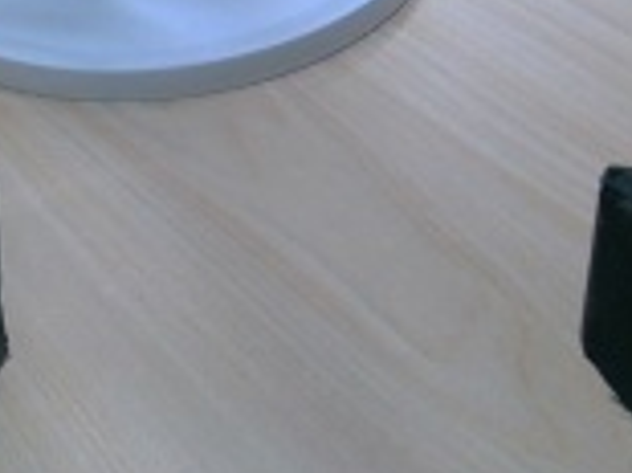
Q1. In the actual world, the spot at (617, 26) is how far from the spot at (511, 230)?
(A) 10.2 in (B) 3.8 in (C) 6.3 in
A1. (B)

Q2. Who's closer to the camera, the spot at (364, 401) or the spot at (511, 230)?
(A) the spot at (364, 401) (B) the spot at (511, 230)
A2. (A)

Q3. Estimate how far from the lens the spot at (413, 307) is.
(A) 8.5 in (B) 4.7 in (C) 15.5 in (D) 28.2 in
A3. (A)

